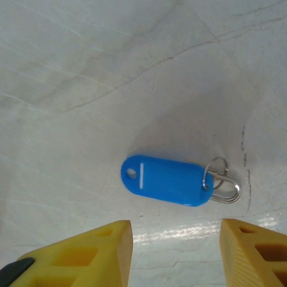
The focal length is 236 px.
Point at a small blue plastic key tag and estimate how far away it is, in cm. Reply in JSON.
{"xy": [166, 181], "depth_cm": 11.9}
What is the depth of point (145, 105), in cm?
11.8
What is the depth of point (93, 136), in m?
0.124
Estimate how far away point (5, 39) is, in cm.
11.6
